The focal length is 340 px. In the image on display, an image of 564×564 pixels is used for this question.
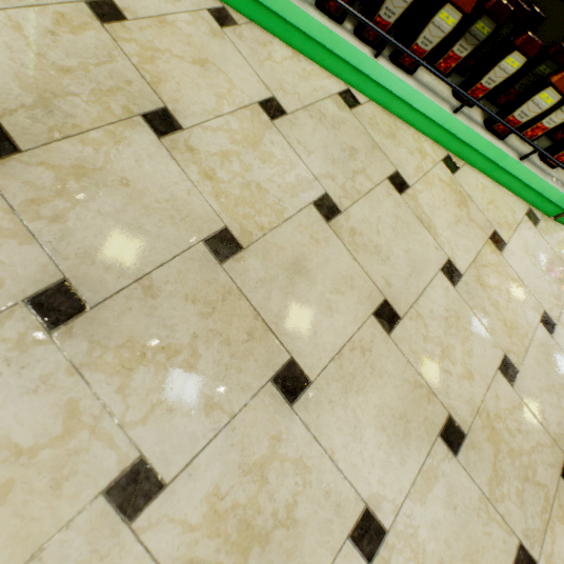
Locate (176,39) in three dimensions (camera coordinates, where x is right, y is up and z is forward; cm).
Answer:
(-38, 87, 114)

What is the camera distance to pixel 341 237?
3.99 ft

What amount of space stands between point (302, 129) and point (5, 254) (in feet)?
3.41

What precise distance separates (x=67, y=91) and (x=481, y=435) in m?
1.73

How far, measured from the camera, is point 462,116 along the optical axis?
1.58 meters

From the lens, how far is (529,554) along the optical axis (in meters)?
1.17

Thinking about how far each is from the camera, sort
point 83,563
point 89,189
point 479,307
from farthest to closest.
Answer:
point 479,307 → point 89,189 → point 83,563

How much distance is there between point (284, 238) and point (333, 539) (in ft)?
2.73

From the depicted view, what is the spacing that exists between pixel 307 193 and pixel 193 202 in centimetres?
43

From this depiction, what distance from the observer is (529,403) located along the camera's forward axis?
4.60 feet

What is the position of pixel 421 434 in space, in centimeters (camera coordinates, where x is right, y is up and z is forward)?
(45, -48, 112)

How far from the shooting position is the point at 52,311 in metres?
0.76

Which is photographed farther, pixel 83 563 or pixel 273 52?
pixel 273 52

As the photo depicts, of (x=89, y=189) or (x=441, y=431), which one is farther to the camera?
(x=441, y=431)

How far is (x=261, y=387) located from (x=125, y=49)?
3.73ft

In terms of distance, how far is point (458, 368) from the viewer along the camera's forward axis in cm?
128

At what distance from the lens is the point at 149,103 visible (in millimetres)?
1023

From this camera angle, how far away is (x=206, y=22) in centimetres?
123

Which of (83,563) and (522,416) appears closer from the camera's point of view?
(83,563)

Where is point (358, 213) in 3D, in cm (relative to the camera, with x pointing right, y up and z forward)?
(29, 27, 129)

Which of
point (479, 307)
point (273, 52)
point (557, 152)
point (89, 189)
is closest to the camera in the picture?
point (89, 189)

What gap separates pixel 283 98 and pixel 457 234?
38.0 inches

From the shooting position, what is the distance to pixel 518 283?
1626mm
